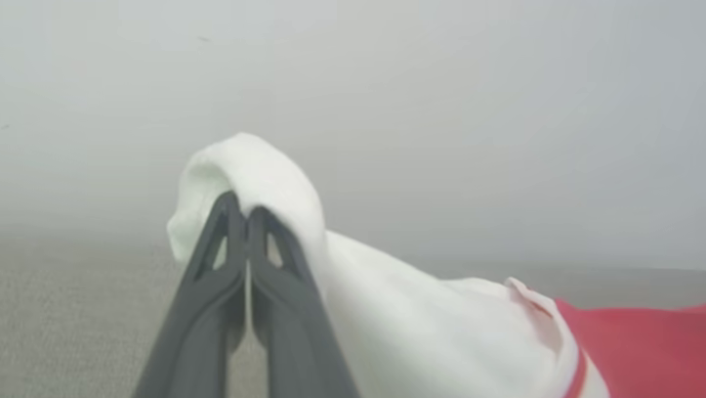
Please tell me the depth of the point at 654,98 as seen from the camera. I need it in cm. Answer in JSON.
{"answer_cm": 66.7}

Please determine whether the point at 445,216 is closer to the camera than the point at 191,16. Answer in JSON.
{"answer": false}

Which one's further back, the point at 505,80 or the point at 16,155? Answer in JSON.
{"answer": "point at 505,80"}

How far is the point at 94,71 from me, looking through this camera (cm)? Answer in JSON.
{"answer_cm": 45.6}

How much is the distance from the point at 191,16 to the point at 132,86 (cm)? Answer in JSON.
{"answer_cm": 9.9}

